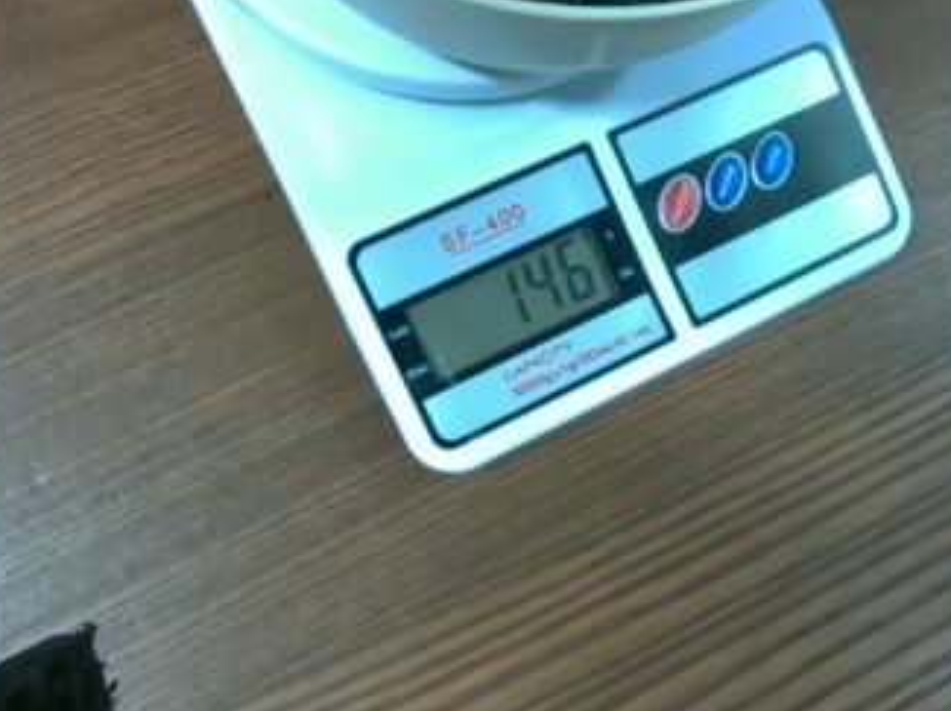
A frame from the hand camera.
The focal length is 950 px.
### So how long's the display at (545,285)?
Around 50mm

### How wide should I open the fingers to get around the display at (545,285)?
Around 20mm

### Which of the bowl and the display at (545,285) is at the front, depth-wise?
The bowl

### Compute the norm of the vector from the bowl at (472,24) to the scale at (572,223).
Around 76mm

